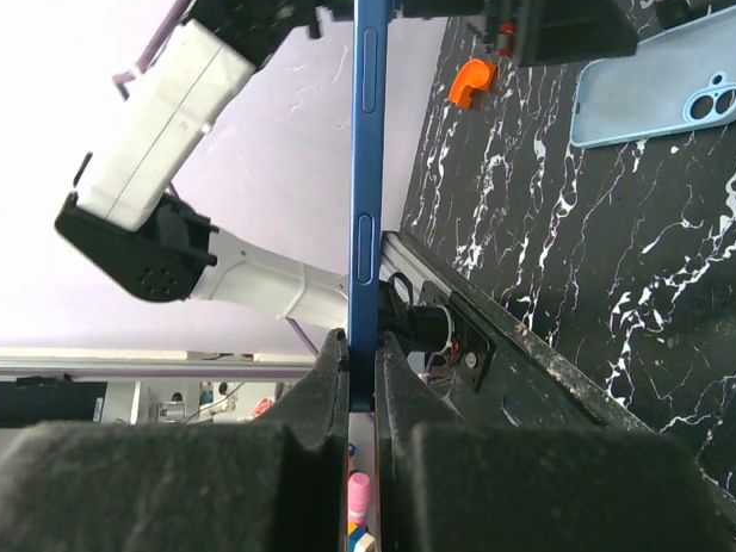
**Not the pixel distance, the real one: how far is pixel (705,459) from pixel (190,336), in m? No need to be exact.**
0.79

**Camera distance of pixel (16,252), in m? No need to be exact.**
0.73

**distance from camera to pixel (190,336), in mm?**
864

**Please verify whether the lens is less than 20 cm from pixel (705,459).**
No.

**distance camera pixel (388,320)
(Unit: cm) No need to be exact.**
55

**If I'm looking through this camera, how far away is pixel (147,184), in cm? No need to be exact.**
37

